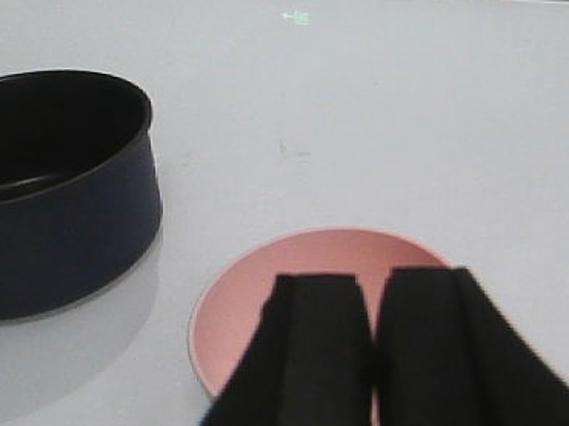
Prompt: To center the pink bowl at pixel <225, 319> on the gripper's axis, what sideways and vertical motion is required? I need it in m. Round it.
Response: Left by 0.07 m, down by 0.15 m

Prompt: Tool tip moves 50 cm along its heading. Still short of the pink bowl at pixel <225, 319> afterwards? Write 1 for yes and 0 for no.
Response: 0

